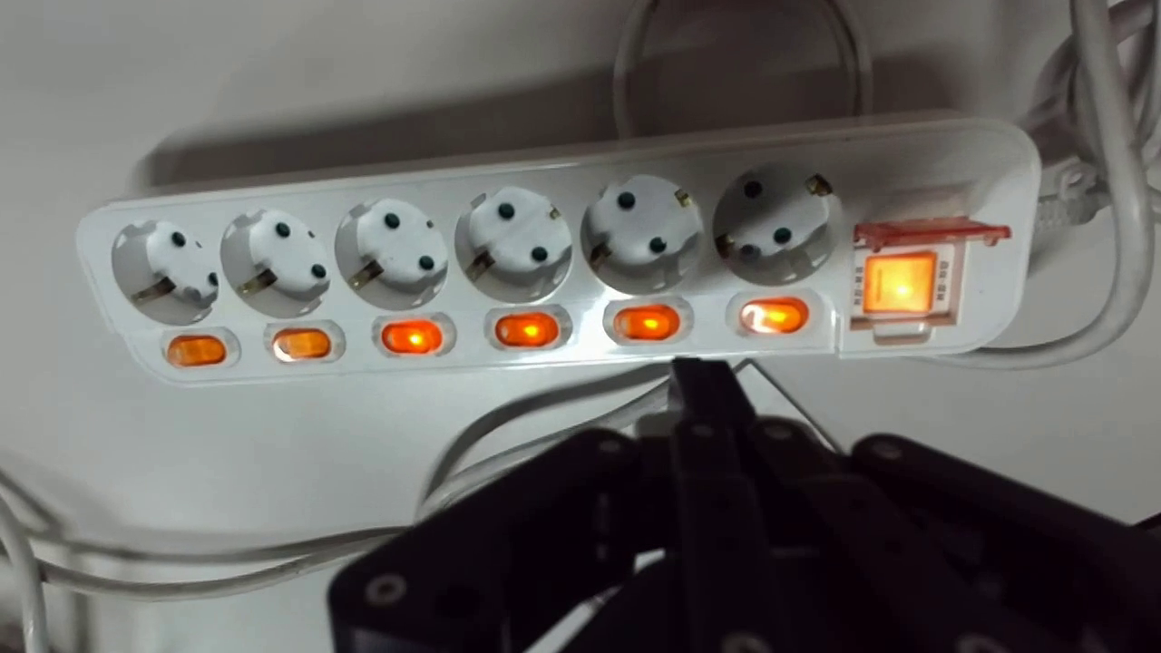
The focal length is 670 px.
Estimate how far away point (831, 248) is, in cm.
21.1
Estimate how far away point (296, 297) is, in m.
0.249
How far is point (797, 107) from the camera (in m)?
0.243
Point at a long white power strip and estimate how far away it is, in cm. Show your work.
Position in the image: (820, 237)
Edge pixels: (84, 268), (1032, 231)
Size in pixels = √((1032 - 84)² + (268 - 231)²) = 949 px
Real size ≈ 31.3 cm
Distance from the camera = focal length × real size / size in pixels = 670 × 31.3 / 949 = 22.1 cm
